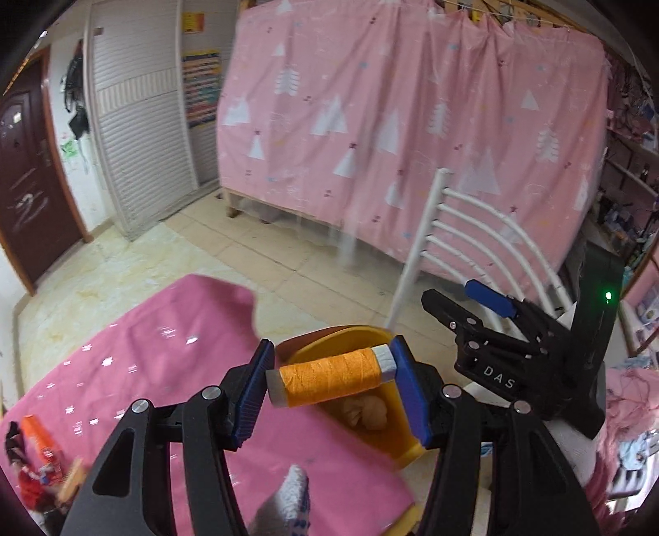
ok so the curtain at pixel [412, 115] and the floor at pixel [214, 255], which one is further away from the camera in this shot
The floor
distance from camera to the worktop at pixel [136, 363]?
21.0 cm
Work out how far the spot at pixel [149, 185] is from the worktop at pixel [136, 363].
191.9 cm
